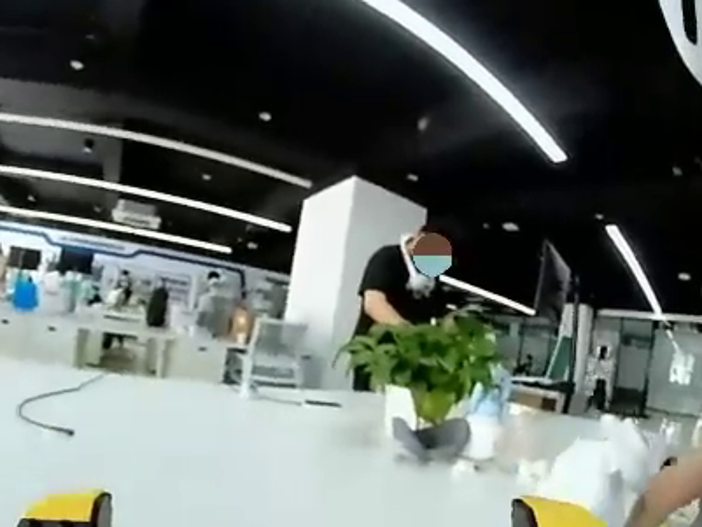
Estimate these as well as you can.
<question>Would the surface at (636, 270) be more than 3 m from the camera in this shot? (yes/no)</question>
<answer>Yes</answer>
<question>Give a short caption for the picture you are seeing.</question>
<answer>Person behind a potted plant in an office</answer>
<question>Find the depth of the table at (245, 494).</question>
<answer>0.41 m</answer>
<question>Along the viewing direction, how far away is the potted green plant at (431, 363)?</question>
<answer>0.75 m</answer>
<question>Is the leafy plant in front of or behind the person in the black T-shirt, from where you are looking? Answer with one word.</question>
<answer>Front</answer>
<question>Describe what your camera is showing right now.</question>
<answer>A person in a black T-shirt stands behind a leafy potted plant on a white surface, in a large office with a dark ceiling and long strip lights.</answer>
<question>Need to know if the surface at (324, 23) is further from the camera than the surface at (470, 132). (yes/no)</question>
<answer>No</answer>
